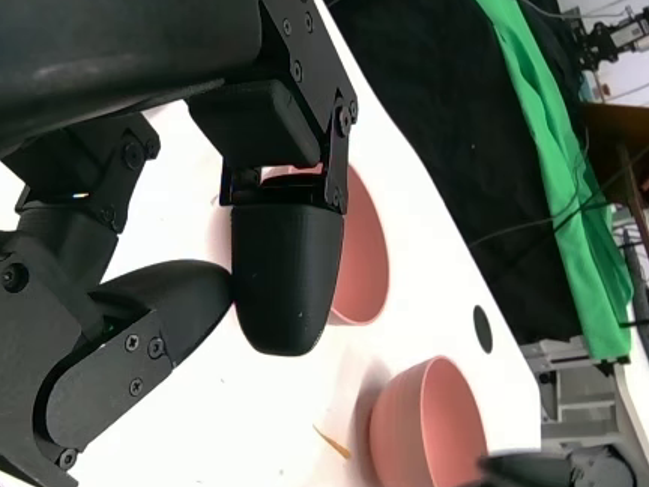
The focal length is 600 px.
Question: Estimate the extra distance from the camera to the pink bowl @ 362,251 compared with the spot at pixel 72,420.
A. 86 mm B. 166 mm C. 321 mm
Answer: C

Question: I'd like the distance from the camera to the spot at pixel 149,343.
A. 196 mm B. 106 mm
Answer: B

Question: What's the depth to the spot at pixel 77,319?
A. 91 mm B. 669 mm C. 345 mm D. 177 mm
Answer: A

Question: Range to the spot at pixel 472,184?
A. 1046 mm B. 2095 mm
Answer: A

Question: Estimate how far from the lens the spot at pixel 325,457 is.
A. 667 mm B. 1962 mm C. 1144 mm D. 389 mm
Answer: D

Question: how far between the pink bowl @ 362,251 and the spot at pixel 472,184
A. 1352 mm B. 681 mm C. 2684 mm
Answer: B

Question: What's the range from the camera to the spot at pixel 610,343?
A. 1128 mm B. 539 mm
Answer: A

Question: is the spot at pixel 642,259 closer than 800 mm to the camera
A. Yes B. No
Answer: B

